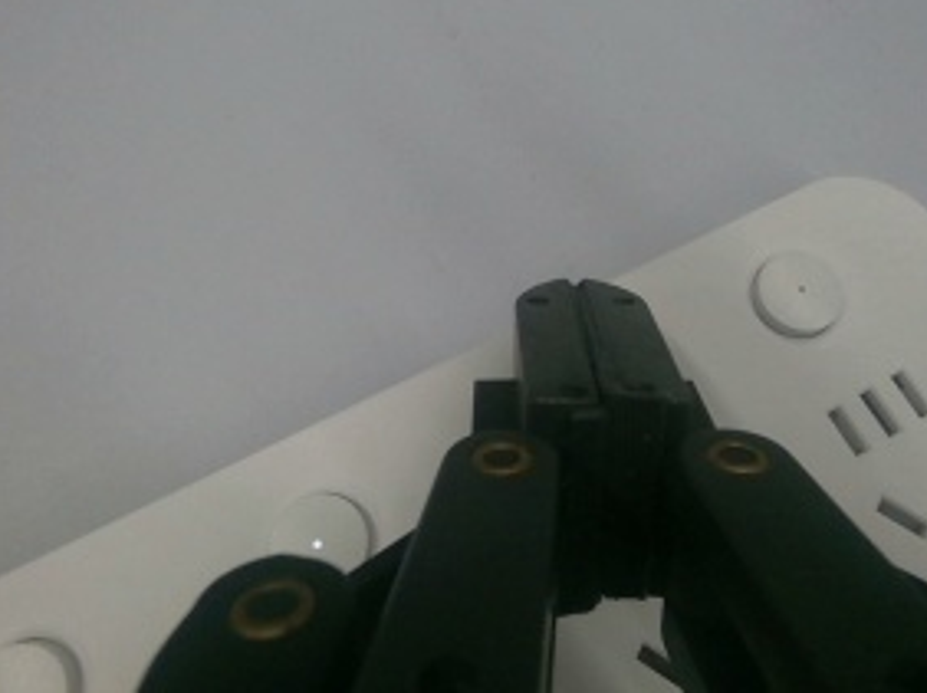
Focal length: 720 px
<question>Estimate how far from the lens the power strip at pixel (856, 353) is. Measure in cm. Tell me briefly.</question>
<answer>Somewhere near 11.1 cm.</answer>
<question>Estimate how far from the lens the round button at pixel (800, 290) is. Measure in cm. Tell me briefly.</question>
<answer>Somewhere near 11.4 cm.</answer>
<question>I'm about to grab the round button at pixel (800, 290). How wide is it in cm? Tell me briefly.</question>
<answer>About 1.4 cm across.</answer>
